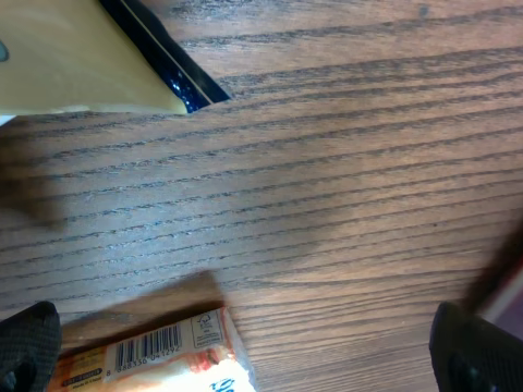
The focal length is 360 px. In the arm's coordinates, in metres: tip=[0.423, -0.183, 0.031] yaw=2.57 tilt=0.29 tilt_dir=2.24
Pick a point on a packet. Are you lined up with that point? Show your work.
Packet: pixel (187, 357)
Going straight down, the gripper lands at: (208, 238)
Error right in the image ≈ -0.013 m
Error up in the image ≈ -0.036 m
Image right, in the arm's axes = (cos(yaw), sin(yaw)) = (cos(2.57), sin(2.57)) = (-0.841, 0.541)
Image up, in the arm's axes = (-sin(yaw), cos(yaw)) = (-0.541, -0.841)
Move = error right × image right + error up × image up = -0.013 × (-0.841, 0.541) + (-0.036) × (-0.541, -0.841) = (0.030, 0.023) m
Goal = tip + move = (0.423, -0.183) + (0.030, 0.023) = (0.453, -0.160) m
Length of the move = √(0.030² + 0.023²) = 0.038 m
Lined up (within 0.02 m)? 0.038 ≥ 0.02, so no
